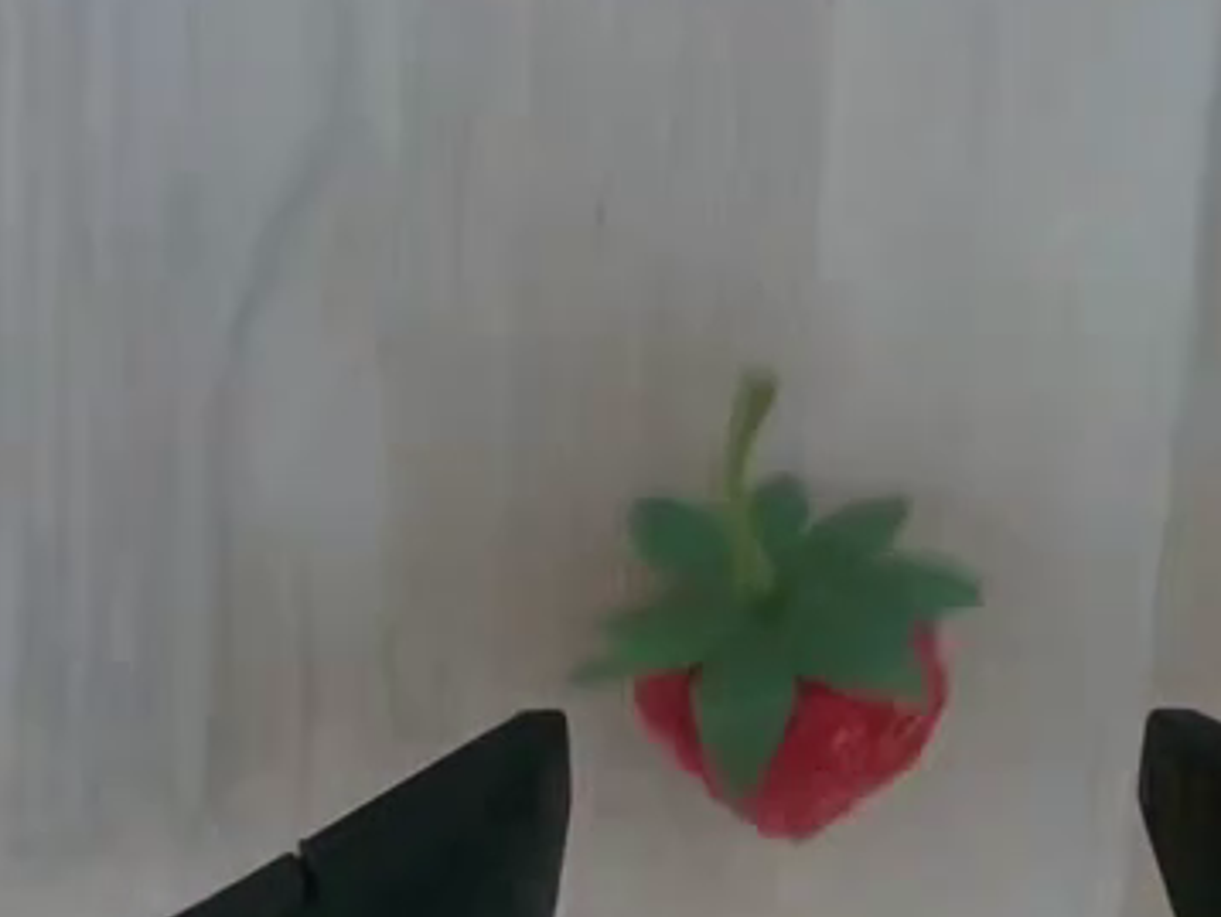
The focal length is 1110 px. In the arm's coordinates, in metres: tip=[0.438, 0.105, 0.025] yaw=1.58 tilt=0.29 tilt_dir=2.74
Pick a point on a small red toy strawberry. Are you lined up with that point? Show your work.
Small red toy strawberry: pixel (775, 649)
Where the gripper would land: (868, 768)
Error right in the picture ≈ -0.010 m
Error up in the picture ≈ 0.012 m
Picture right, in the arm's axes = (cos(yaw), sin(yaw)) = (cos(1.58), sin(1.58)) = (-0.009, 1.000)
Picture up, in the arm's axes = (-sin(yaw), cos(yaw)) = (-1.000, -0.009)
Move = error right · picture right + error up · picture up = -0.010 · (-0.009, 1.000) + 0.012 · (-1.000, -0.009) = (-0.012, -0.010) m
Goal = tip + move = (0.438, 0.105) + (-0.012, -0.010) = (0.426, 0.095) m
Length of the move = √((-0.012)² + (-0.010)²) = 0.016 m
Lined up (within 0.02 m)? 0.016 < 0.02, so yes
